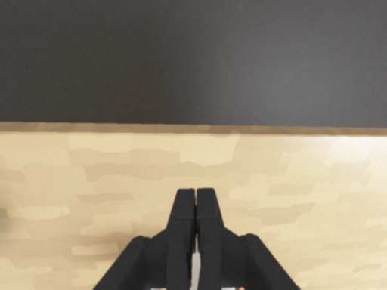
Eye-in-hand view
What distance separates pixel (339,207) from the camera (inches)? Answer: 13.1
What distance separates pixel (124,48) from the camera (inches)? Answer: 30.4
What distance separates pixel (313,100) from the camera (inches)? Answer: 38.1
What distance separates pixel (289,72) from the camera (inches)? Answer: 35.2
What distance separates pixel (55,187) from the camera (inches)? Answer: 9.8
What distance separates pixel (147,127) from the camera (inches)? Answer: 9.8
